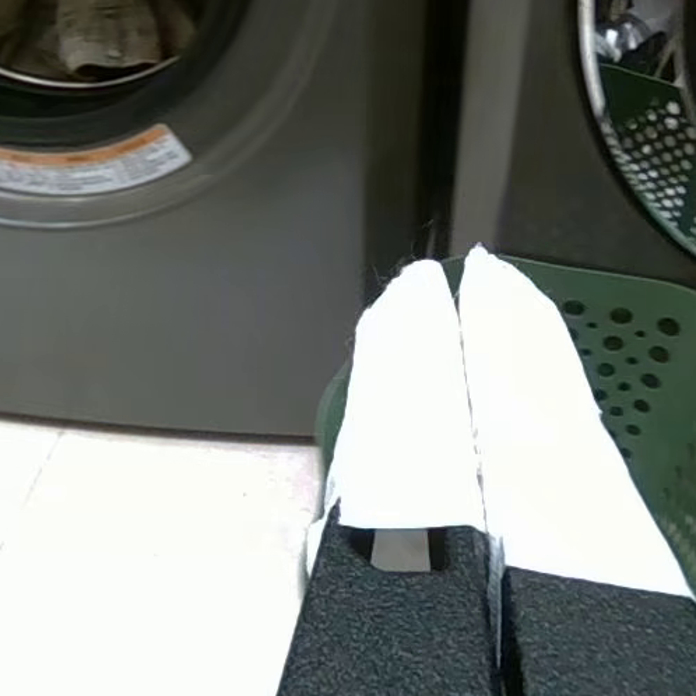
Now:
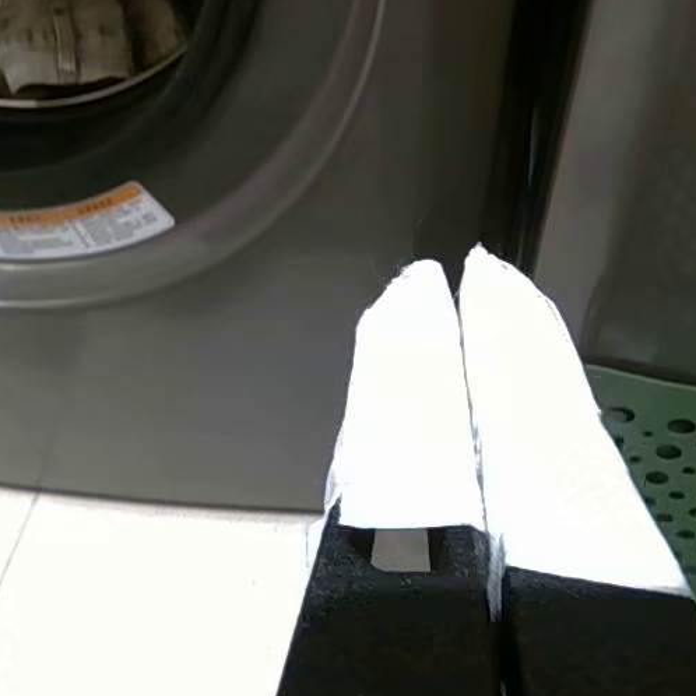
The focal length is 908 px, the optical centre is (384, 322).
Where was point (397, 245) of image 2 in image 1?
[353, 166]
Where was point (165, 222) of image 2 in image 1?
[183, 159]
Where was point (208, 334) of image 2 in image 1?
[212, 251]
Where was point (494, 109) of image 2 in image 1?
[418, 54]
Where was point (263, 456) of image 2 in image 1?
[252, 378]
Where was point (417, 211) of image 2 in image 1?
[365, 138]
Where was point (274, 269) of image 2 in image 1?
[263, 187]
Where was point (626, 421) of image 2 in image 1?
hidden
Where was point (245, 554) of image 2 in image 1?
[236, 474]
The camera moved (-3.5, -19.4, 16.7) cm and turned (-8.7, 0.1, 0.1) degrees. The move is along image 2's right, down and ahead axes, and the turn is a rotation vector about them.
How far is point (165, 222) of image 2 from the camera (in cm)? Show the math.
Same point in image 1: (183, 159)
Lens distortion: small
Corrected for the turn = (183, 159) rotated by (8.7, -0.1, -0.1) degrees = (173, 12)
Parallax in y = 12 - 222 = -210 px
Pixels from centre = 12 - 322 = -310 px
Depth = (focal length · move down - pixels from centre · move ahead) / parallax = (908 · (-19.4) - (-310) · 16.7) / (-210) = (-17615.2 - (-5177)) / (-210) = -12438.2 / (-210) = 59.2 cm
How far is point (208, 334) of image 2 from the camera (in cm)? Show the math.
Same point in image 1: (212, 251)
Lens distortion: small
Corrected for the turn = (212, 251) rotated by (8.7, -0.1, -0.1) degrees = (206, 110)
Parallax in y = 110 - 334 = -224 px
Pixels from centre = 110 - 322 = -212 px
Depth = (focal length · move down - pixels from centre · move ahead) / parallax = (908 · (-19.4) - (-212) · 16.7) / (-224) = (-17615.2 - (-3540.4)) / (-224) = -14074.8 / (-224) = 62.8 cm
